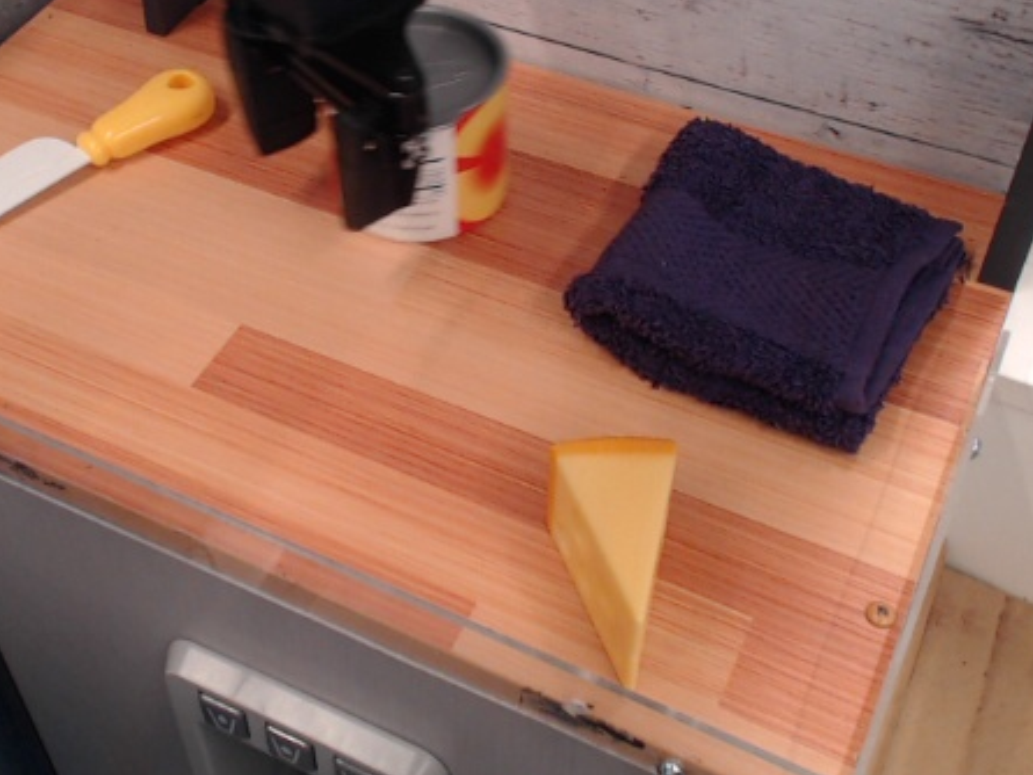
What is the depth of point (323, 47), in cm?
42.6
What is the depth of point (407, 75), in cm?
41.4
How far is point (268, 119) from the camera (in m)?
0.489
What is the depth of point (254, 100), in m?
0.480
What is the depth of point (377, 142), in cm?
43.0
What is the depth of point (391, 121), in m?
0.428
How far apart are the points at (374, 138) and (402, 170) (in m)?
0.032
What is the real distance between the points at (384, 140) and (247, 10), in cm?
7.5
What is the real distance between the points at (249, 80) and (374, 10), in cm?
6.0
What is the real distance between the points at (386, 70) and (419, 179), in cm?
5.2
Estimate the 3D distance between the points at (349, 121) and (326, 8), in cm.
3.5
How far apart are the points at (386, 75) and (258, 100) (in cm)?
8.1
